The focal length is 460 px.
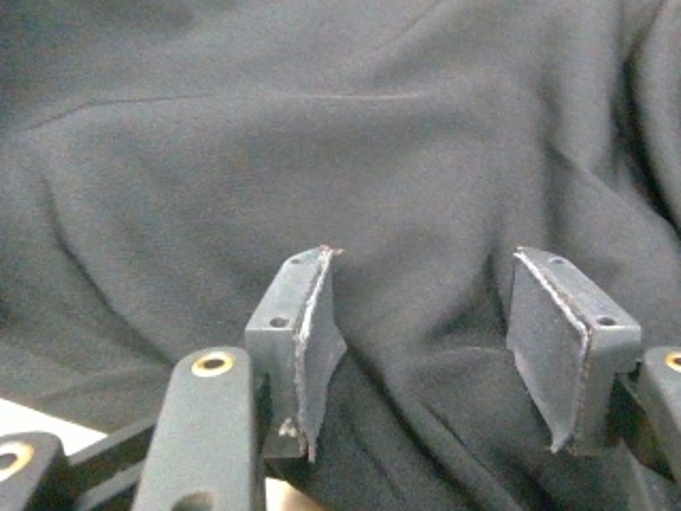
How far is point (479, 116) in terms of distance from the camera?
0.576 feet

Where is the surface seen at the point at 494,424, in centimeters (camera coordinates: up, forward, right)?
(-3.8, 10.2, 3.5)

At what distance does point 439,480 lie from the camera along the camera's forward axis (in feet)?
0.319

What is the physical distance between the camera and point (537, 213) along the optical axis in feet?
0.521

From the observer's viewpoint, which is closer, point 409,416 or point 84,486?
point 84,486

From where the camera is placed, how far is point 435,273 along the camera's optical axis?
14.3 cm

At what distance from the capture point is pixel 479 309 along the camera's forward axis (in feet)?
0.449

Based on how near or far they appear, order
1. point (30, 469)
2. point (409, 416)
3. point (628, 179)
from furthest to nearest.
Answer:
point (628, 179)
point (409, 416)
point (30, 469)

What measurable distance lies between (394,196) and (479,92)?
2.36 inches

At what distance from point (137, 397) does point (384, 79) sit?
0.465 ft

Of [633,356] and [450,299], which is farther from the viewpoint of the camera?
[450,299]

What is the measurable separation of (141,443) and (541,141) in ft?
0.536

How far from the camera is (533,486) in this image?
9.4cm

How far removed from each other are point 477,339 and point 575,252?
0.052 meters

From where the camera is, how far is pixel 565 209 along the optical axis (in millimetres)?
158

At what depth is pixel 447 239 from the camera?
0.495 ft

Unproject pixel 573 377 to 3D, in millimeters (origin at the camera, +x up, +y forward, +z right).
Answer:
(-21, 75, 40)

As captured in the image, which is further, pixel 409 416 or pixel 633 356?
pixel 409 416

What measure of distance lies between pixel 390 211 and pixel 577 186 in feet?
0.228

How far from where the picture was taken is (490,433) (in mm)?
101

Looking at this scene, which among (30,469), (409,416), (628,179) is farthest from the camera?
(628,179)

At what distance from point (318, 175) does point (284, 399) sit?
0.105 m

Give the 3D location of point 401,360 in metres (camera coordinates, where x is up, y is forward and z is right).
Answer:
(-0.027, 0.120, 0.016)
